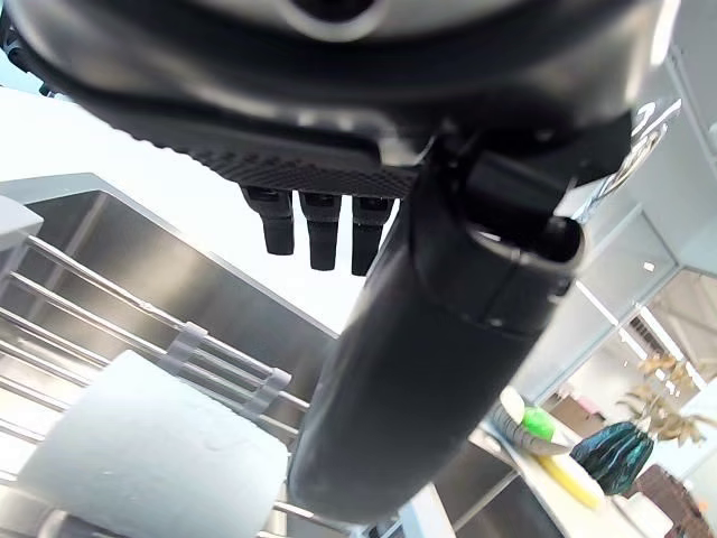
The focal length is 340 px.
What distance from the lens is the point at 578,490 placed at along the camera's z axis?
58.6 cm

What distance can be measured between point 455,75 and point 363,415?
0.199ft

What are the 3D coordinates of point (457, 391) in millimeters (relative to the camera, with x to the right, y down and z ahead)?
(15, 20, 62)

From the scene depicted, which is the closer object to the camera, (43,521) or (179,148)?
(179,148)

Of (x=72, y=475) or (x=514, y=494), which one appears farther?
(x=514, y=494)

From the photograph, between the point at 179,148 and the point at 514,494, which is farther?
the point at 514,494

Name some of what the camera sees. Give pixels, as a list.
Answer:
- cup (146, 460)

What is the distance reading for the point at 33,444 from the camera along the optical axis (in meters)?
0.188

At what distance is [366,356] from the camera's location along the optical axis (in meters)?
0.065

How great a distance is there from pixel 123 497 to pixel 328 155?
7.64 inches

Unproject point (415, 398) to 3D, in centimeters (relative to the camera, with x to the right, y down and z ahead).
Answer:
(0.8, 2.2, 6.4)

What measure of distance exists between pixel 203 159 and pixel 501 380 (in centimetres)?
6.9

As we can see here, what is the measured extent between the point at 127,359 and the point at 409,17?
22.7 cm

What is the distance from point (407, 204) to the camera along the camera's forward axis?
62 mm

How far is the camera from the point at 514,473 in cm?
54.1

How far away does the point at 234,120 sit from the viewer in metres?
0.051

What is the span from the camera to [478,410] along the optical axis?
65 mm

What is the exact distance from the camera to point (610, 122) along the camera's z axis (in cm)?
5.0
